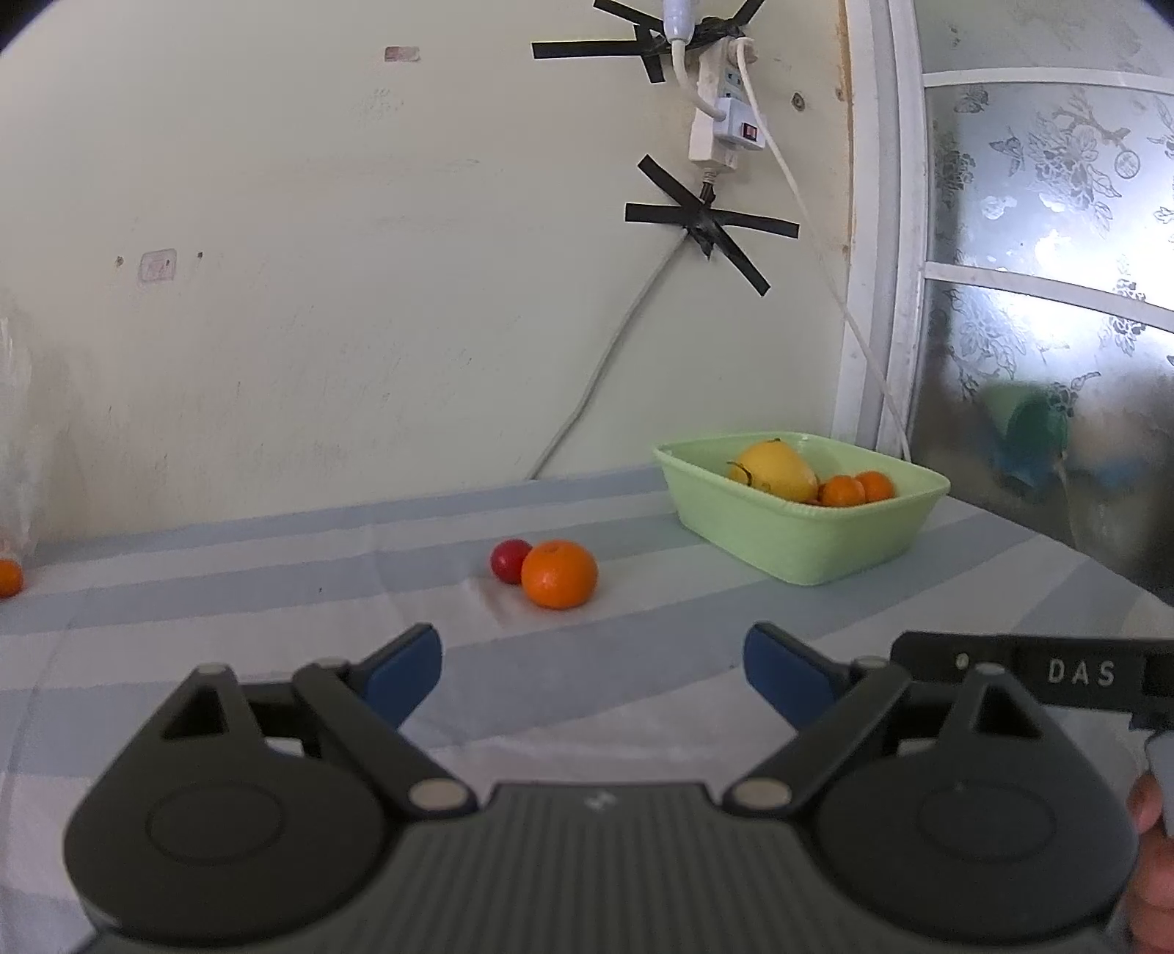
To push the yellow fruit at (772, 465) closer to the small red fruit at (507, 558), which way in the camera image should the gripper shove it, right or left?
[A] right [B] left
[B]
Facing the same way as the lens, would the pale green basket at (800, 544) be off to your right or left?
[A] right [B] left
[A]
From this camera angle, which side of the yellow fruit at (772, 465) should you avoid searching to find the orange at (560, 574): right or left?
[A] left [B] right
[B]
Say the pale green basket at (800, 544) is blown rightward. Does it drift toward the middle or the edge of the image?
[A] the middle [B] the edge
[B]
